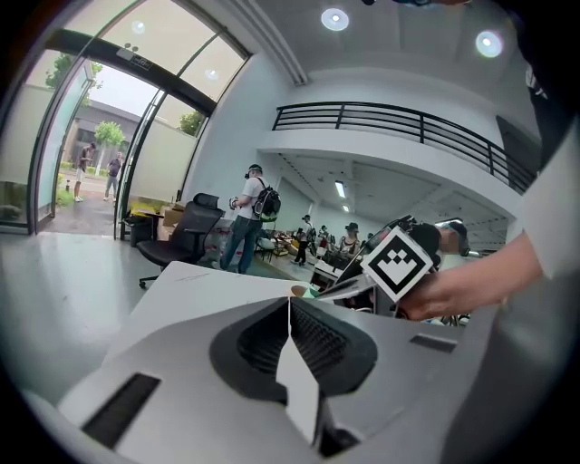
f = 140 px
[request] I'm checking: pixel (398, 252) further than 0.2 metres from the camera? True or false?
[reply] false
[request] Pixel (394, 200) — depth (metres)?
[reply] 3.328 metres
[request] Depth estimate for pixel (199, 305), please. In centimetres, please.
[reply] 32.9 centimetres
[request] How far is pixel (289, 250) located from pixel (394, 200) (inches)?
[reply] 149.9 inches
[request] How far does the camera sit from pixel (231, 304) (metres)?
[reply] 0.390 metres
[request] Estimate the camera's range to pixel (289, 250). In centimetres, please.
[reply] 498.7 centimetres
